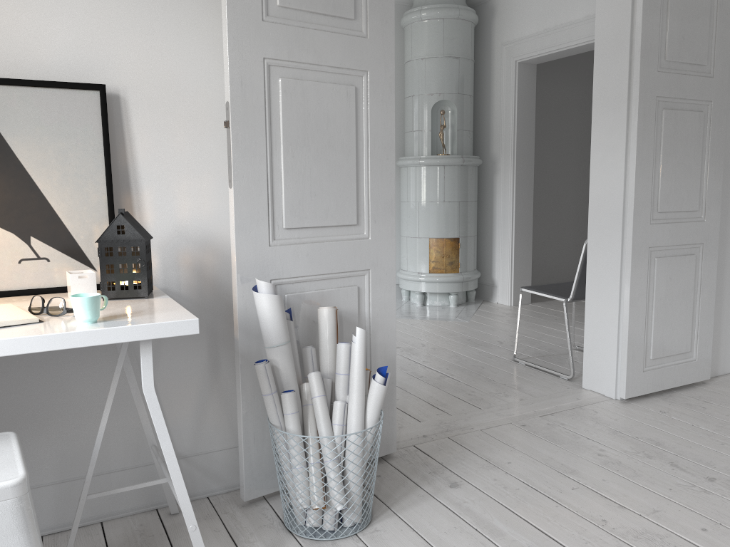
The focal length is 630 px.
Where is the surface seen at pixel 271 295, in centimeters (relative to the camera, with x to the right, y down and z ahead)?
(-29, 8, 199)

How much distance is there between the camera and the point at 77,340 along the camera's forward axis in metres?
1.35

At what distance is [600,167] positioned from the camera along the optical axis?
3.17 meters

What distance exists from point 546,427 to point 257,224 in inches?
64.4

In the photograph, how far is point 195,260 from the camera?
2128 mm

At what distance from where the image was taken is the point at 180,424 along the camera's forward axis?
2165 millimetres

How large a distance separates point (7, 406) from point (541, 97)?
6.01 metres

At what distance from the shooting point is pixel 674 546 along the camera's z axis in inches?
74.6

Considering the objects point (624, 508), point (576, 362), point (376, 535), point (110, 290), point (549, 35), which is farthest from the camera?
point (549, 35)

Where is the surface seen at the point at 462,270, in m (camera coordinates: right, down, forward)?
(0.87, -0.01, 5.64)

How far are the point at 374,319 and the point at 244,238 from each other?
0.62 m

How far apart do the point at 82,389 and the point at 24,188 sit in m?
0.65

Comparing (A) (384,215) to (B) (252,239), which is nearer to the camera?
(B) (252,239)

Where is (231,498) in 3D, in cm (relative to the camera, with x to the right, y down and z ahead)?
(-47, 80, 221)

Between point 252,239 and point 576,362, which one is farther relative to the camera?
point 576,362

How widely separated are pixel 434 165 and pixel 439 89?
2.15 ft

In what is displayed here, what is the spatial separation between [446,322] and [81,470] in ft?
11.2

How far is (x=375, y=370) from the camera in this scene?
2423mm

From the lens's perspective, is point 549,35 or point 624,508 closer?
point 624,508

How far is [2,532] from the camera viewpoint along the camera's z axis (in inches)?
46.8

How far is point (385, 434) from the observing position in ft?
8.15

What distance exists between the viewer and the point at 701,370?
133 inches

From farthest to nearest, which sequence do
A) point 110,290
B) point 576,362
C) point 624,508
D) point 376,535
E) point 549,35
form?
1. point 549,35
2. point 576,362
3. point 624,508
4. point 376,535
5. point 110,290
